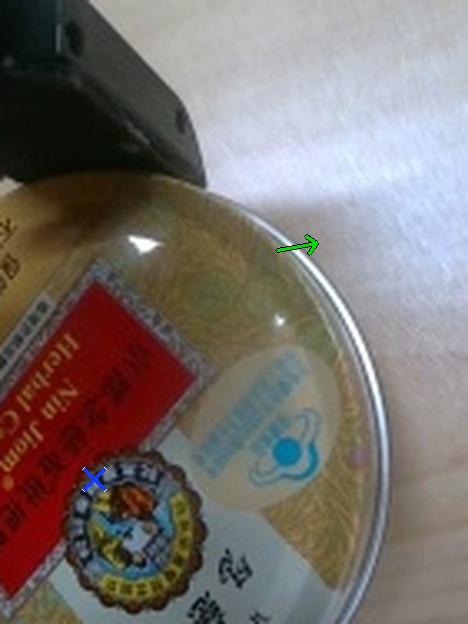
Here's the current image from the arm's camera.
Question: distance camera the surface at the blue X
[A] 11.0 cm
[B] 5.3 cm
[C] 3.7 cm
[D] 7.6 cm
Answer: [D] 7.6 cm

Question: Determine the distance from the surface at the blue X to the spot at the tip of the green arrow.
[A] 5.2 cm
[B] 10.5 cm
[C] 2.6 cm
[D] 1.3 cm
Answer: [A] 5.2 cm

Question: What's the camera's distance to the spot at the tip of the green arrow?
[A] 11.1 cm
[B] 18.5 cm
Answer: [A] 11.1 cm

